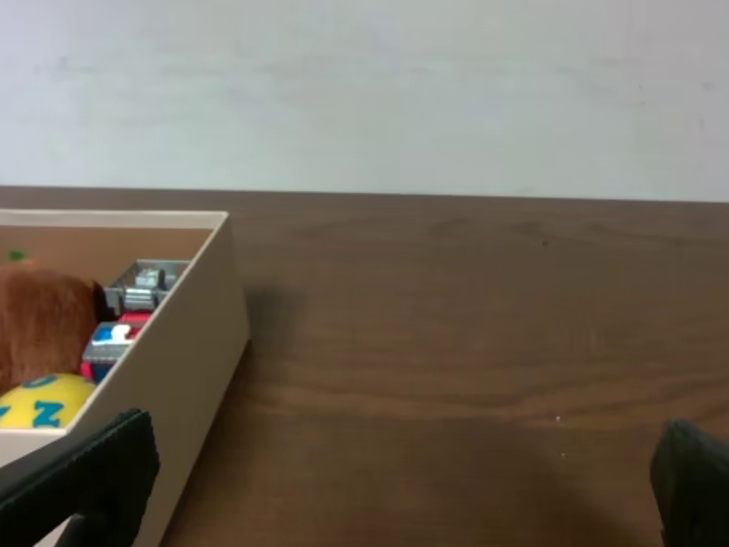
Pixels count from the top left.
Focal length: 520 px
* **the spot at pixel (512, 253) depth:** 0.480 metres
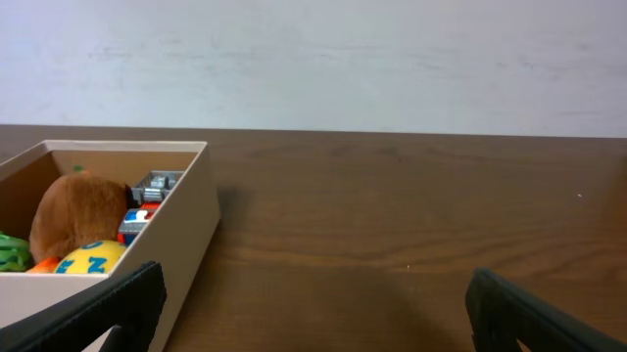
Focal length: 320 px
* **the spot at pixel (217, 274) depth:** 0.312 metres
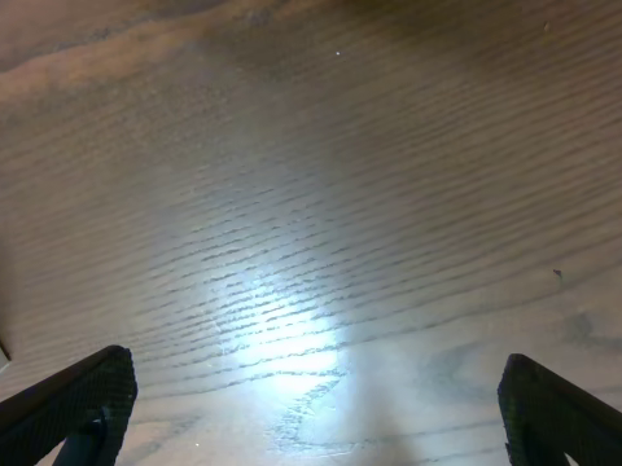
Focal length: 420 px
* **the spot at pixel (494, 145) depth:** 0.189 metres
